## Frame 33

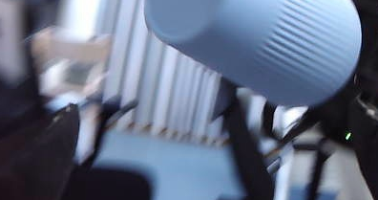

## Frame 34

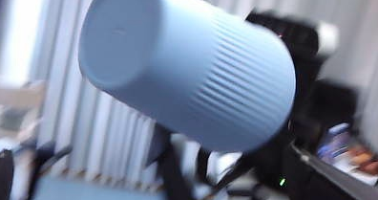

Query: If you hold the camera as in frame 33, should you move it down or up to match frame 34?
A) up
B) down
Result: A
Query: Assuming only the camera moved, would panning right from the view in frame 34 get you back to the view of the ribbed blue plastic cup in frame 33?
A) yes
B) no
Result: B
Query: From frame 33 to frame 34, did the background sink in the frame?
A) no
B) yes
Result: B
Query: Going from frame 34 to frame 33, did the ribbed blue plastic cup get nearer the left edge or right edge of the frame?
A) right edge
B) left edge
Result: A
